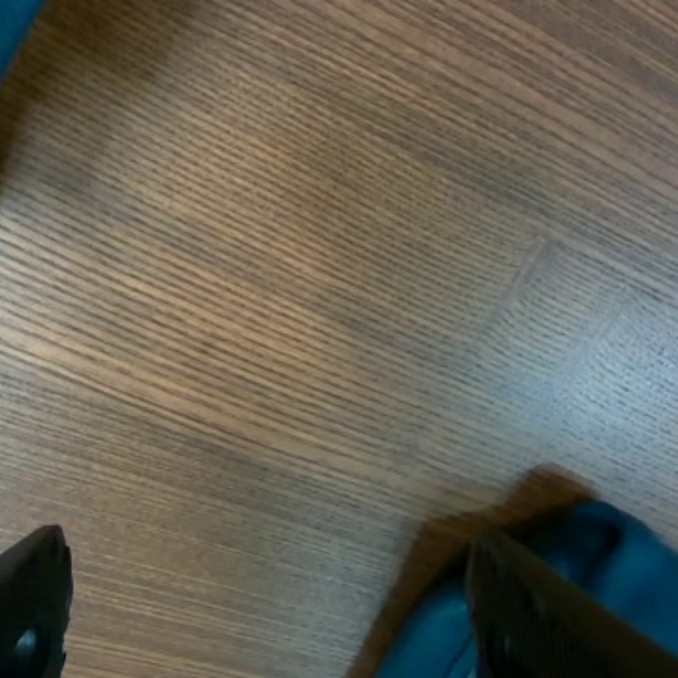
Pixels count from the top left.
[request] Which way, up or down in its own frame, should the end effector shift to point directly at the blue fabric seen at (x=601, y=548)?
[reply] down
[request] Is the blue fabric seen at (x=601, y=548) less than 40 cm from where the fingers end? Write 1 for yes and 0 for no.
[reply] 1
